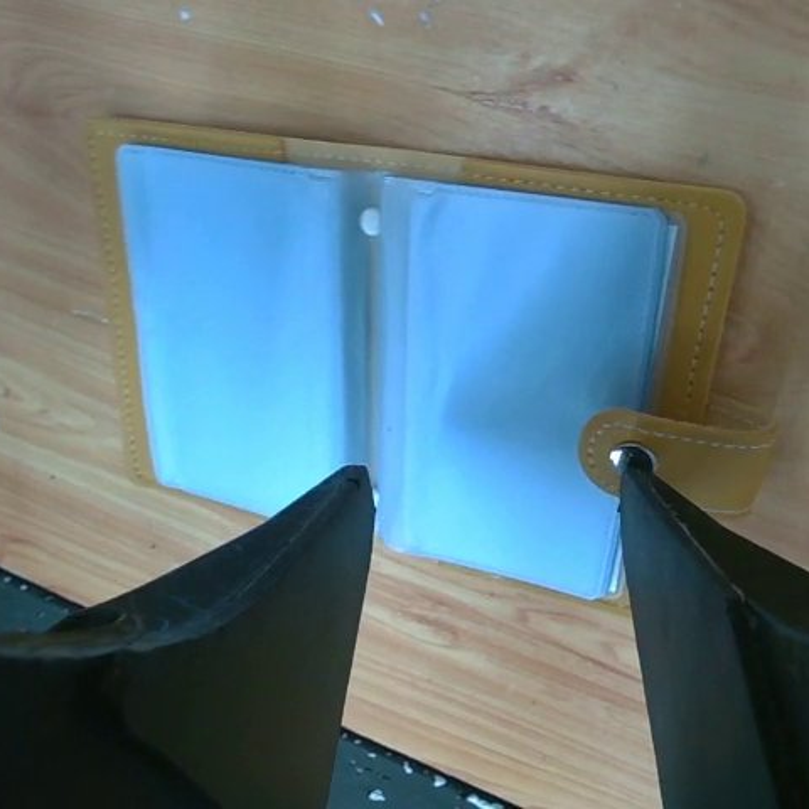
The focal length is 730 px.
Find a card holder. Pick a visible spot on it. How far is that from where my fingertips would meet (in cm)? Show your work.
Where the fingertips would meet: at (469, 488), depth ≈ 14.9 cm
Card holder: at (388, 310), depth ≈ 16.6 cm
Ahead = object depth − fingertip depth = 16.6 − 14.9 = 1.7 cm
Right of the fingertips ≈ -1.9 cm
Down from the fingertips ≈ -3.9 cm
Total distance = √(ahead² + right² + down²) = √(1.7² + (-1.9)² + (-3.9)²) = 4.7 cm
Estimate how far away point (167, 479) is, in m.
0.208
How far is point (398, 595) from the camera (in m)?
0.209
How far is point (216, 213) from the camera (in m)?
0.170
